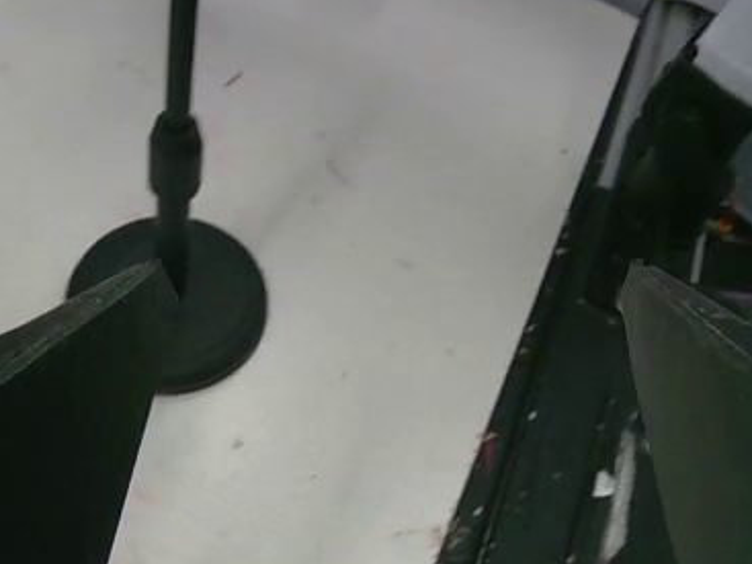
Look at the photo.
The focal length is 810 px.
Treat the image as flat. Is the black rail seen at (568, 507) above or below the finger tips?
below
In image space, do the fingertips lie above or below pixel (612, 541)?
above
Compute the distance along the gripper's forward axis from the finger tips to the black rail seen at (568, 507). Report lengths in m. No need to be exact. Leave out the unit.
0.07
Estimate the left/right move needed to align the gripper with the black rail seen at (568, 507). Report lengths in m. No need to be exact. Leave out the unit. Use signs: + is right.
+0.08
